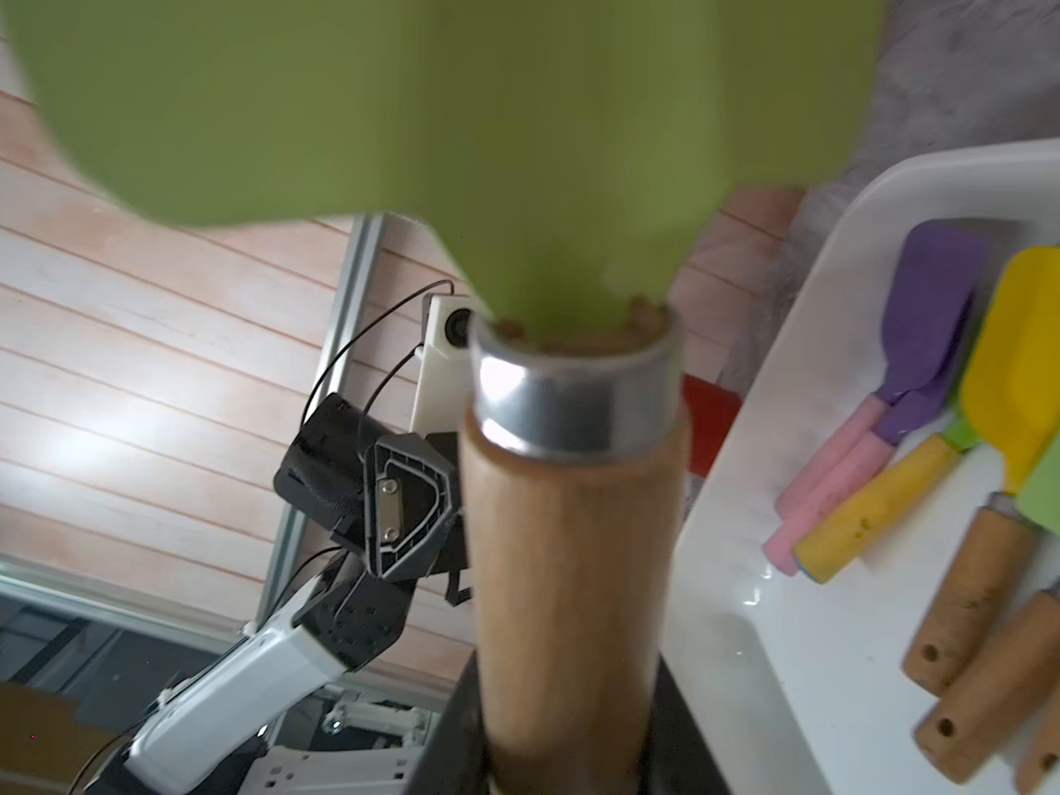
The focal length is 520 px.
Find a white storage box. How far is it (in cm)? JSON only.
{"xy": [781, 649], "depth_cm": 35.5}
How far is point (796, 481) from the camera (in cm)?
34.7
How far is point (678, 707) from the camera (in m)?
0.077
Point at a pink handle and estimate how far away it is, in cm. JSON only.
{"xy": [869, 411], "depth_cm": 31.8}
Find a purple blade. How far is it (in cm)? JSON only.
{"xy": [941, 260], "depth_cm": 28.4}
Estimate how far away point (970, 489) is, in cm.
26.4
